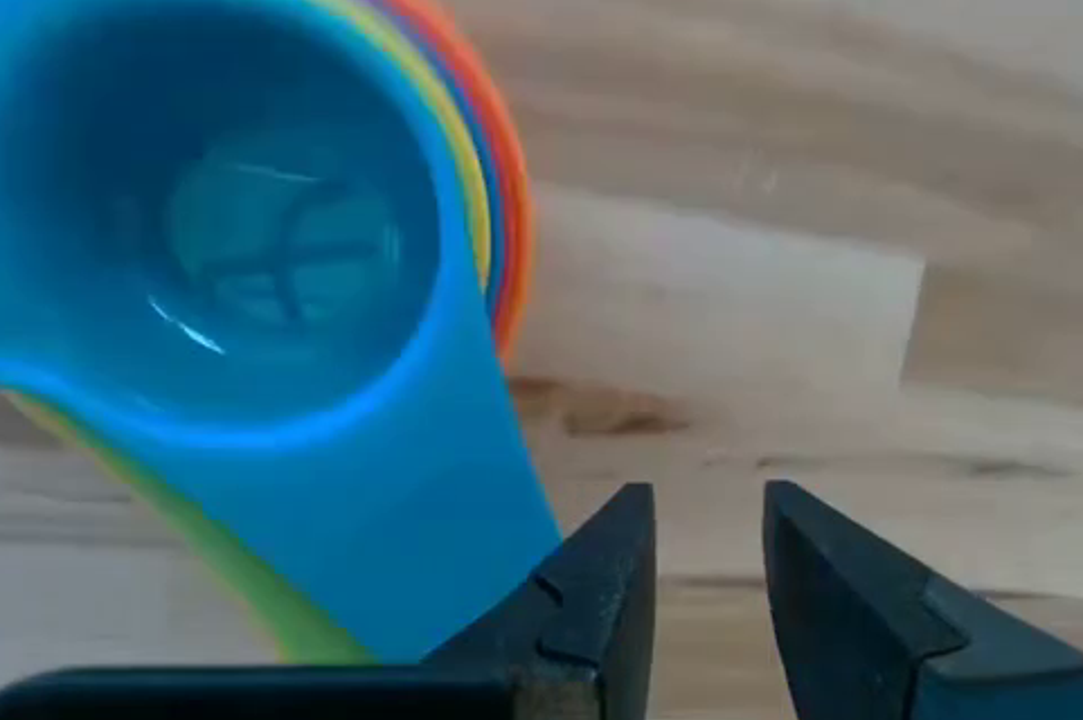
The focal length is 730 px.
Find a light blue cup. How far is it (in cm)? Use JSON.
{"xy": [208, 284], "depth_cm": 14.1}
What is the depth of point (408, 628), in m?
0.120
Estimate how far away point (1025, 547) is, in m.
0.217
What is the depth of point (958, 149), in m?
0.190
